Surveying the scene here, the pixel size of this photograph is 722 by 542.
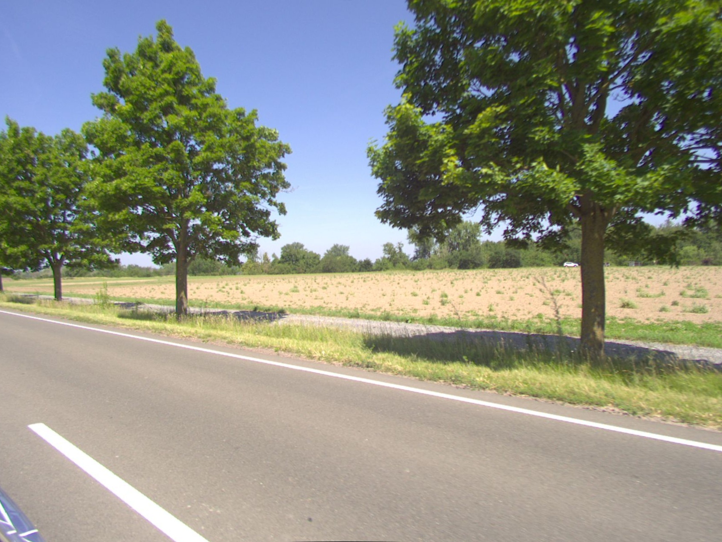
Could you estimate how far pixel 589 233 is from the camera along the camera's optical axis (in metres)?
8.12

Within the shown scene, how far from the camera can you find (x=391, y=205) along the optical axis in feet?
33.8

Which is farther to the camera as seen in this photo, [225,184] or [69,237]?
[69,237]

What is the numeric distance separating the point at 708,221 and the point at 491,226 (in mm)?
4473

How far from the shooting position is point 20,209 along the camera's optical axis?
24025 mm

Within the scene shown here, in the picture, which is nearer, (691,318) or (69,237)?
(691,318)

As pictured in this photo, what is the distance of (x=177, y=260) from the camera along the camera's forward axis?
17.7 meters

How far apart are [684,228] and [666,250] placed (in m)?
1.34

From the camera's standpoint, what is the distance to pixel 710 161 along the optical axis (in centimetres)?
709

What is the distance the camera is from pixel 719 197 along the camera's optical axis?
609 cm

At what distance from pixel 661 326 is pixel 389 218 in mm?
12980

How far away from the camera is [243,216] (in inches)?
721

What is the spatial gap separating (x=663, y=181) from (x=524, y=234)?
5712 millimetres

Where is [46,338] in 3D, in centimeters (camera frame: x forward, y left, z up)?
(1116, 796, -165)

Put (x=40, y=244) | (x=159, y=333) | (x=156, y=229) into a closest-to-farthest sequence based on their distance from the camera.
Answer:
1. (x=159, y=333)
2. (x=156, y=229)
3. (x=40, y=244)

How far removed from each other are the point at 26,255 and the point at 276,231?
55.0ft

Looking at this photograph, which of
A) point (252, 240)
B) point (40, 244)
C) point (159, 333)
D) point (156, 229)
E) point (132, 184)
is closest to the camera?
point (159, 333)

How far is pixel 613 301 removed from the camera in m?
27.9

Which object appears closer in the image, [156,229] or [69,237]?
[156,229]

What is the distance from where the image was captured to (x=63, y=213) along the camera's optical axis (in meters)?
26.2

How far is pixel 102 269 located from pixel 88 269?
1.05 meters

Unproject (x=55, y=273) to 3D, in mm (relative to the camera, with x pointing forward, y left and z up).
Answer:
(27772, 19189, -170)

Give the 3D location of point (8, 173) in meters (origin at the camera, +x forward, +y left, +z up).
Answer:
(25.28, 20.24, 5.46)
